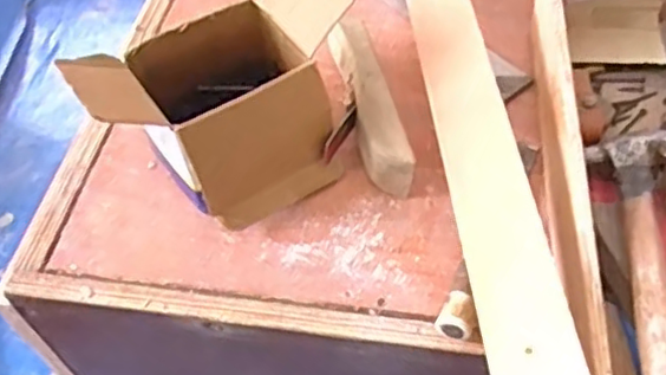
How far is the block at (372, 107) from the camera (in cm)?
64.4
